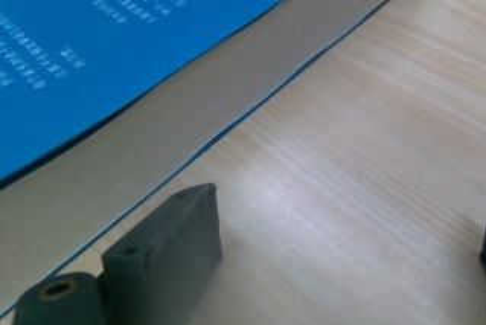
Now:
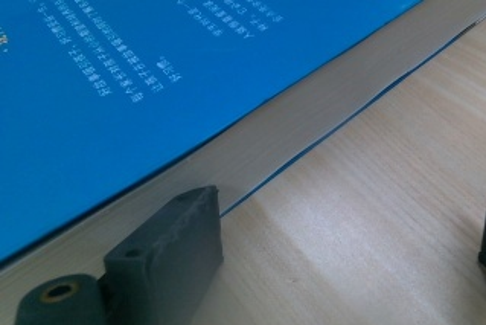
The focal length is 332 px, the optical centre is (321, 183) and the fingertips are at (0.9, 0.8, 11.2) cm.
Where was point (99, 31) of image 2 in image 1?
[1, 27]
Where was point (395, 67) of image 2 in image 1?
[309, 44]
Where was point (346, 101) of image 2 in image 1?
[266, 80]
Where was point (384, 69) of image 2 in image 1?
[300, 46]
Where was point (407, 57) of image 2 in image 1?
[320, 33]
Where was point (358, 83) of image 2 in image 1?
[274, 60]
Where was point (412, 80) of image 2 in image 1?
[332, 56]
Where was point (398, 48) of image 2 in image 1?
[310, 24]
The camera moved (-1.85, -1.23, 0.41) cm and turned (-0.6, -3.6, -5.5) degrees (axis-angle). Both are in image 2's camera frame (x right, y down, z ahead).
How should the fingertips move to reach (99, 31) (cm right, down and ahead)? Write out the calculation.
Same point in image 1: (1, 27)
Lens distortion: small
With the camera's turn undone = (1, 27) rotated by (0.6, 3.6, 5.5) degrees = (53, 4)
Disparity in x = 53 − 99 = -46 px
Pixels from centre = 53 − 321 = -268 px
Depth = (focal length × move right − pixels from centre × move ahead) ÷ disparity = (332 × (-1.85) − (-268) × 0.41) ÷ (-46) = (-614.2 − (-109.88)) ÷ (-46) = -504.32 ÷ (-46) = 11.0 cm
Right of the camera ≈ -7.5 cm
Down from the camera ≈ -5.1 cm
Offset = (right, down, depth) − fingertips = (-7.5, -5.1, 11.0) − (0.9, 0.8, 11.2) = (-8.4, -5.9, -0.2) cm
Between the fingers? no
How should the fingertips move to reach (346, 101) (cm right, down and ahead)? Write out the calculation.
Same point in image 1: (266, 80)
Lens distortion: small
With the camera's turn undone = (266, 80) rotated by (0.6, 3.6, 5.5) degrees = (297, 73)
Disparity in x = 297 − 346 = -49 px
Pixels from centre = 297 − 321 = -24 px
Depth = (focal length × move right − pixels from centre × move ahead) ÷ disparity = (332 × (-1.85) − (-24) × 0.41) ÷ (-49) = (-614.2 − (-9.84)) ÷ (-49) = -604.36 ÷ (-49) = 12.3 cm
Right of the camera = (x − centre x) × depth ÷ focal length = (346 − 321) × 12.3 ÷ 332 = 0.9 cm
Down from the camera = (y − centre y) × depth ÷ focal length = (101 − 183) × 12.3 ÷ 332 = -3.0 cm
Offset = (right, down, depth) − fingertips = (0.9, -3.0, 12.3) − (0.9, 0.8, 11.2) = (0.0, -3.8, 1.1) cm
Between the fingers? no
